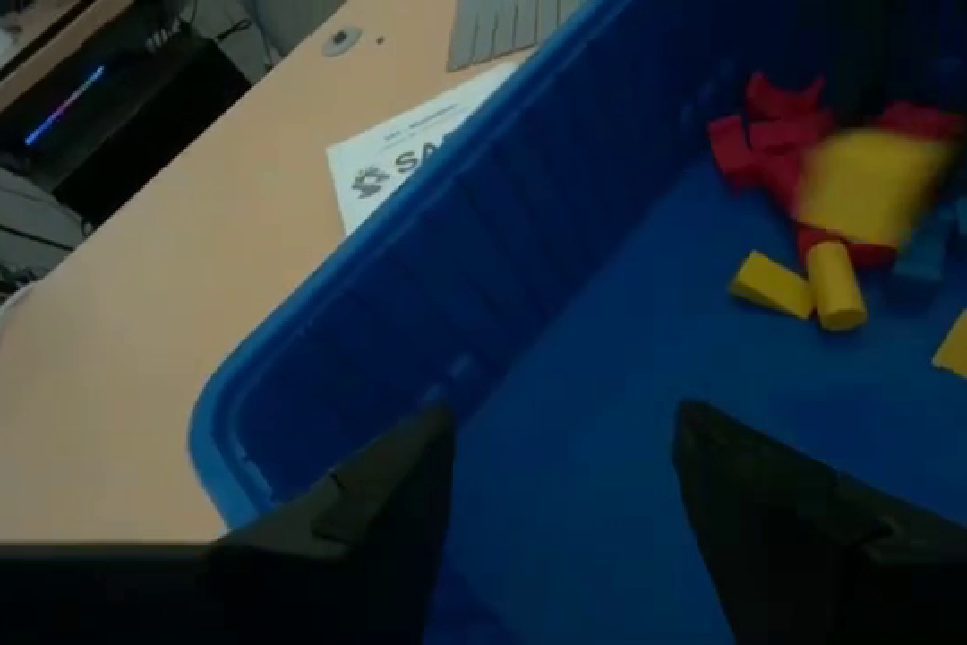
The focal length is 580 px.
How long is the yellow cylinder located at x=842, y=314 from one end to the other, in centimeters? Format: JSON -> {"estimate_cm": 6.6}
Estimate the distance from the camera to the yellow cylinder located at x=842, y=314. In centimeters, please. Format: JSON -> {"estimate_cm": 40.0}
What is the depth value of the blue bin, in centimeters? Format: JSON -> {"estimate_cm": 45.9}
